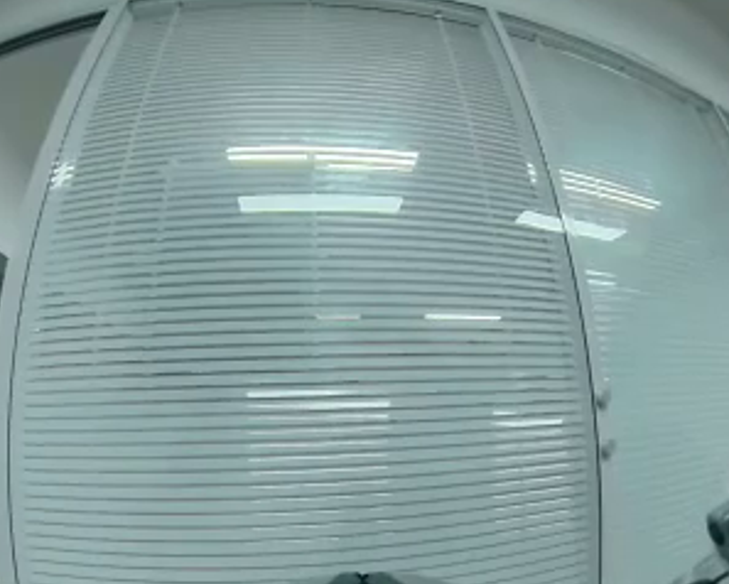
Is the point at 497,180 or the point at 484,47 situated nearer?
the point at 497,180

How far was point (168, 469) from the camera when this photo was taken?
1.622 ft

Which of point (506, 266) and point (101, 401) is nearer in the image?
point (101, 401)

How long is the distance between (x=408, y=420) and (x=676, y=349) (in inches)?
28.61

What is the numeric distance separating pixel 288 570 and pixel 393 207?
27.23 inches

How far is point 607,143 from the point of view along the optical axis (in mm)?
977

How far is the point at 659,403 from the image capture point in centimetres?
70.2

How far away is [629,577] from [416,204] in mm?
919

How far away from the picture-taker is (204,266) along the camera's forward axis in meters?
0.641

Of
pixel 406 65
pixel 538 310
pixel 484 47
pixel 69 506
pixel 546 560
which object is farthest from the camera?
pixel 484 47

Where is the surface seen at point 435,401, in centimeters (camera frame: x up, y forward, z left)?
(-18.7, 61.6, -12.6)

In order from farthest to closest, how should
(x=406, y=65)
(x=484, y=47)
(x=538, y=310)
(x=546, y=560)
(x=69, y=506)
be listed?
(x=484, y=47) → (x=406, y=65) → (x=538, y=310) → (x=546, y=560) → (x=69, y=506)

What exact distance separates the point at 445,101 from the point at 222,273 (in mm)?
684

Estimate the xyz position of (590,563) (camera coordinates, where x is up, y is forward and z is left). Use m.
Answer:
(-0.511, 0.543, -0.465)

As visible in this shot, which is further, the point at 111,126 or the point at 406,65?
the point at 406,65

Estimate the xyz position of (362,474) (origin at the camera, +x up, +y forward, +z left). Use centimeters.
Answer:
(-29.4, 54.6, 0.2)

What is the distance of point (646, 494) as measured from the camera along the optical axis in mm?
617

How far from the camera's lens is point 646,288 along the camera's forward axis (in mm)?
808

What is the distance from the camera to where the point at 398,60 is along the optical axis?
3.097ft

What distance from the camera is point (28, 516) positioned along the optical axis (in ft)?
1.339

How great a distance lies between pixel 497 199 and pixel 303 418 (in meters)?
0.616

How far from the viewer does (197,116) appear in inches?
30.48

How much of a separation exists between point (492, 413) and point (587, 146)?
80.3 centimetres
